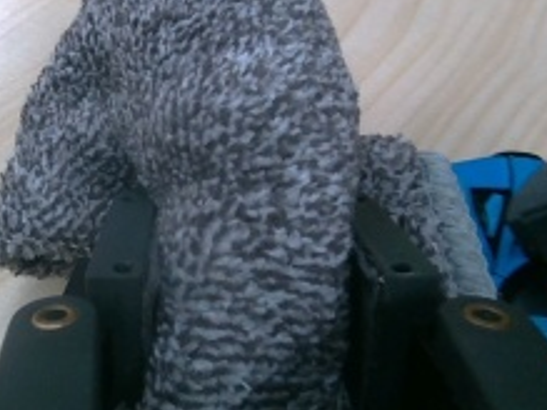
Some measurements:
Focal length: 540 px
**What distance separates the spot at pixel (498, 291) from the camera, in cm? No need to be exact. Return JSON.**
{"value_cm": 12}

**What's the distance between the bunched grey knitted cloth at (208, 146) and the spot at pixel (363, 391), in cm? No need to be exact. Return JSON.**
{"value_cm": 4}

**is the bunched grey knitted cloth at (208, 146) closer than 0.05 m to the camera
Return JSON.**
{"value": false}

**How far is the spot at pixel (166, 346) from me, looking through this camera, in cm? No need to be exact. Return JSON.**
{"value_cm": 7}

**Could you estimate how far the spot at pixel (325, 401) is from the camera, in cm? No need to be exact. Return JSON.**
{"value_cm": 7}

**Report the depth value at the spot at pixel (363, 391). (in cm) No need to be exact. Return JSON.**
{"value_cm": 7}

